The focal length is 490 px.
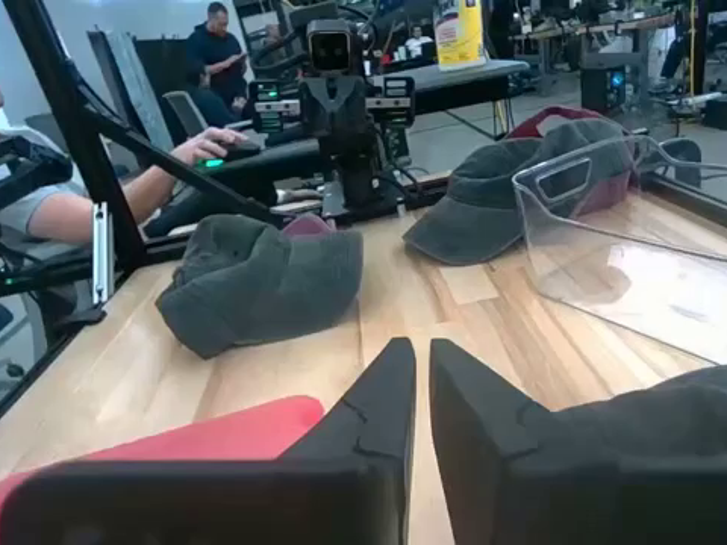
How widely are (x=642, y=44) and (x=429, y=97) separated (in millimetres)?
4634

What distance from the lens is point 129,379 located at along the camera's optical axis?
18.24 inches

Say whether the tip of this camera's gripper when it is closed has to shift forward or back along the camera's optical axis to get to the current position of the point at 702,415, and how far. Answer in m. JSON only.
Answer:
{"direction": "forward", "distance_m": 0.159}

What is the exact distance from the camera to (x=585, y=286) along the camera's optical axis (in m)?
0.445

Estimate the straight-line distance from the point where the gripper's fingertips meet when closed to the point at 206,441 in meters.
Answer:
0.198

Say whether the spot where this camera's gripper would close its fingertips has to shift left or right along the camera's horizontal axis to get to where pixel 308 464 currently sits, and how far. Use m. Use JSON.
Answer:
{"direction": "left", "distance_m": 0.017}

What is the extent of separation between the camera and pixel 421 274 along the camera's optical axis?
0.537m

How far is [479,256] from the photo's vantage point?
0.537 meters

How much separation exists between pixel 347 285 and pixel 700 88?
16.550 feet

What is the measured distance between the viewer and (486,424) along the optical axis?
69 mm

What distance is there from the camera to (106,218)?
0.713 metres

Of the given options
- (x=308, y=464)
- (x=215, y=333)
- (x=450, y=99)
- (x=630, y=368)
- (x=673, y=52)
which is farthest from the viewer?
(x=673, y=52)

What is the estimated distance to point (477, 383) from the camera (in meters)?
0.081

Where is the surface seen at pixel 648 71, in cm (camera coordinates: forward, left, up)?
(451.0, -267.7, 187.9)

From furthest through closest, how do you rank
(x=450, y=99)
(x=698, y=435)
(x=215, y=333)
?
1. (x=450, y=99)
2. (x=215, y=333)
3. (x=698, y=435)

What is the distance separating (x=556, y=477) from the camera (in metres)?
0.051

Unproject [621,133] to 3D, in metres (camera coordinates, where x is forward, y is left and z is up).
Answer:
(0.513, -0.275, 0.147)

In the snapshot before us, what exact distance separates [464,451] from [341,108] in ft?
1.564

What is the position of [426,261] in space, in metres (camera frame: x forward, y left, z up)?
(0.568, -0.073, 0.013)

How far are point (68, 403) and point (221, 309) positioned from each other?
0.524ft

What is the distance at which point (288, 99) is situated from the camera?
0.550 m

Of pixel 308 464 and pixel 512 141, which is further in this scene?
pixel 512 141

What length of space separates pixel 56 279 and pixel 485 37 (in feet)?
3.238

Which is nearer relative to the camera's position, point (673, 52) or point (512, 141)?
point (512, 141)

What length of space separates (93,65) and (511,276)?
18.911ft

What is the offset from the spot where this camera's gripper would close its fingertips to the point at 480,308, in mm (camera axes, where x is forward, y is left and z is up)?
(341, -95, -13)

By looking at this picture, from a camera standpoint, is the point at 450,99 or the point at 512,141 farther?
the point at 450,99
